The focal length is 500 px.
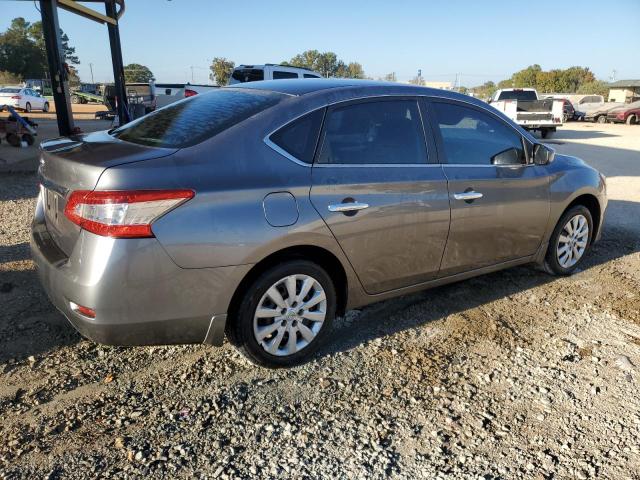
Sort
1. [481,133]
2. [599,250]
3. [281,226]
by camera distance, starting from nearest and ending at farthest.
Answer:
1. [281,226]
2. [481,133]
3. [599,250]

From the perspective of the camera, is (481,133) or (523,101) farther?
(523,101)

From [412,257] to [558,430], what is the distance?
4.44 ft

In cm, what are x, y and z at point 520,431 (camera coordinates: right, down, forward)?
(105, 100, 262)

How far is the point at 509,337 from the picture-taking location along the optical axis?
3629 mm

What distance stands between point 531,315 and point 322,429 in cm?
223

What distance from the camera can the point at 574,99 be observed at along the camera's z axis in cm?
4809

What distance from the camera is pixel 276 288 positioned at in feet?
9.57

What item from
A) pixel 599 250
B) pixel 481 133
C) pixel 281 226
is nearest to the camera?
pixel 281 226

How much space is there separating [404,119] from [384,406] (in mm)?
1919

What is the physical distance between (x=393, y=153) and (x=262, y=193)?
1.09 meters

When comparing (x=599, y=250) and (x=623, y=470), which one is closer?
(x=623, y=470)

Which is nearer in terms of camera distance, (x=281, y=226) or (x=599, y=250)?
(x=281, y=226)

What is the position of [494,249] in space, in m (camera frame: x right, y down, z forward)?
(1.39, 0.08, 4.00)

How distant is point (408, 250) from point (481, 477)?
4.96 ft

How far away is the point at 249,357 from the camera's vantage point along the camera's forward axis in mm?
2979

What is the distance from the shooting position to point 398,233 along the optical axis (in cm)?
331

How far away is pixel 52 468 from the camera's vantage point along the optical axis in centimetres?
226

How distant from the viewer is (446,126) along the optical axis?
371 cm

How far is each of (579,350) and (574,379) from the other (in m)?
0.43

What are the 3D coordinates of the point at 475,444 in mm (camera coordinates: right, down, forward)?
(780, 1026, 2518)

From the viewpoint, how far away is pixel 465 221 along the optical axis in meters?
3.67

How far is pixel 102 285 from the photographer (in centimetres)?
244
